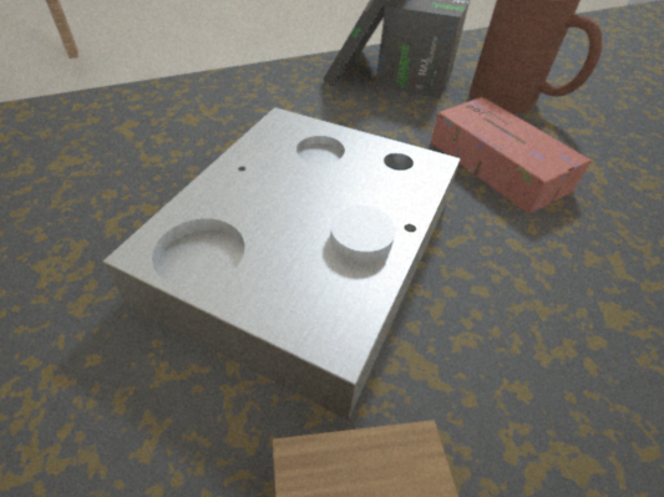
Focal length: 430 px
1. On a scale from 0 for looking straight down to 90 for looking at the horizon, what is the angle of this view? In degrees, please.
42
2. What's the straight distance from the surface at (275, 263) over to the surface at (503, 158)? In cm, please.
20.8
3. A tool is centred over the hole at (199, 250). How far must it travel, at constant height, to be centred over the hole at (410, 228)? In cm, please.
12.8
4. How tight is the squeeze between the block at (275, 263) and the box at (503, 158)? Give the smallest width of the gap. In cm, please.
4.6
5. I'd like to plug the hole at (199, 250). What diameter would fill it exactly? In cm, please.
5.3
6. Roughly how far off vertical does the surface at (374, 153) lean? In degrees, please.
90
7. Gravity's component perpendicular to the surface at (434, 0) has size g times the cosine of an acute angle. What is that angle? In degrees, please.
0
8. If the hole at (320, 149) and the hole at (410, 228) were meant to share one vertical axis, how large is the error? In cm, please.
9.8
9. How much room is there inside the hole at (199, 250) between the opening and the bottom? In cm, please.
1.1
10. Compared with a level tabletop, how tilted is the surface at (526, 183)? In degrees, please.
90
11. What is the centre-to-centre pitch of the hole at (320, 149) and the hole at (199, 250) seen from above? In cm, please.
12.5
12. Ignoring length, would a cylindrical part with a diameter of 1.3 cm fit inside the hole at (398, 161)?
yes
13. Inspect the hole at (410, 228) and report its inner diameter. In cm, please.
0.9
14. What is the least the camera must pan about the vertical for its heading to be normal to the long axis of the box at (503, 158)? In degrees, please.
57
